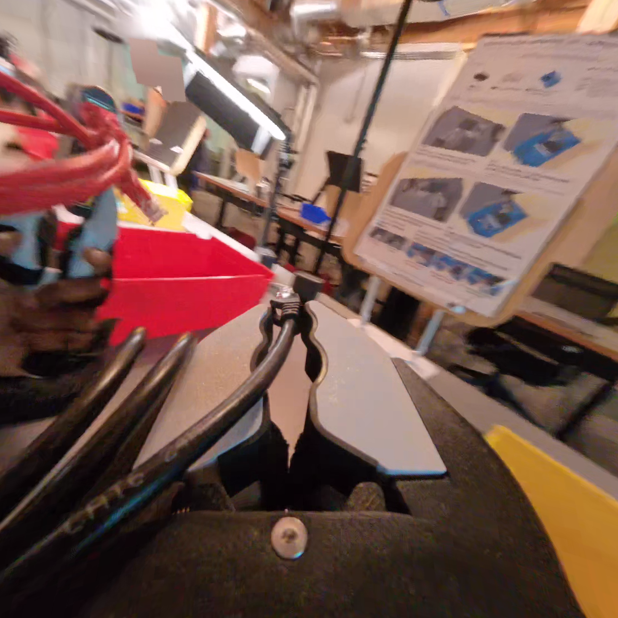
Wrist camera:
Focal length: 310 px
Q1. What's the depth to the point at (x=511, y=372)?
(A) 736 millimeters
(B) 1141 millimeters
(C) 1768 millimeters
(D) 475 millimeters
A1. (C) 1768 millimeters

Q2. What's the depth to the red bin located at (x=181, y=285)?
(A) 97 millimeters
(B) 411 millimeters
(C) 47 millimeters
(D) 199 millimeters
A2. (B) 411 millimeters

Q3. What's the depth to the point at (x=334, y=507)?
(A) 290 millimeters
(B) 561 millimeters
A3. (A) 290 millimeters

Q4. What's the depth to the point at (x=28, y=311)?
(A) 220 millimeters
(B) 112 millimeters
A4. (A) 220 millimeters

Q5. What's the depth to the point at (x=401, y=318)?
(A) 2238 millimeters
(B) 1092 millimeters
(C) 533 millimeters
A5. (A) 2238 millimeters

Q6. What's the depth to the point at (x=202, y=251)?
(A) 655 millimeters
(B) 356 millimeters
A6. (A) 655 millimeters

